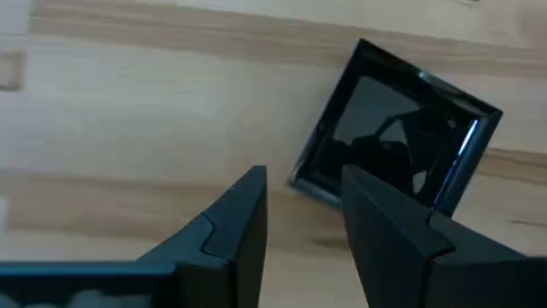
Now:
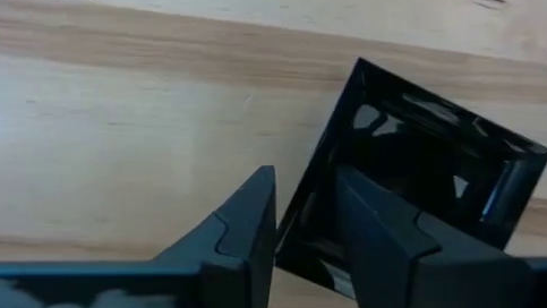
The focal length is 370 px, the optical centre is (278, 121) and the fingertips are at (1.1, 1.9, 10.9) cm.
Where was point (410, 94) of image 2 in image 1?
[400, 68]
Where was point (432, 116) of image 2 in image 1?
[415, 85]
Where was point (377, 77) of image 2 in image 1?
[375, 54]
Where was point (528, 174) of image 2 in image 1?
[483, 130]
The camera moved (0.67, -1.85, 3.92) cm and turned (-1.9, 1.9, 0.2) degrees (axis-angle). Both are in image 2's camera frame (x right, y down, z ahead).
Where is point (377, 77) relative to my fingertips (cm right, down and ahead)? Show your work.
Same point in image 1: (375, 54)
Lens distortion: small
With the camera's turn undone = (375, 54) rotated by (1.9, -1.9, -0.2) degrees = (362, 42)
Parallax in y = 42 - 77 = -35 px
Pixels from centre = 42 - 121 = -79 px
Depth = (focal length * move down - pixels from centre * move ahead) / parallax = (370 * (-1.85) - (-79) * 3.92) / (-35) = (-684.5 - (-309.68)) / (-35) = -374.82 / (-35) = 10.7 cm
Right of the camera = (x - centre x) * depth / focal length = (377 - 278) * 10.7 / 370 = 2.9 cm
Down from the camera = (y - centre y) * depth / focal length = (77 - 121) * 10.7 / 370 = -1.3 cm
From the fingertips = (right, down, depth) - fingertips = (2.9, -1.3, 10.7) - (1.1, 1.9, 10.9) = (1.8, -3.2, -0.2) cm
Would the fingertips close on that exact spot? no
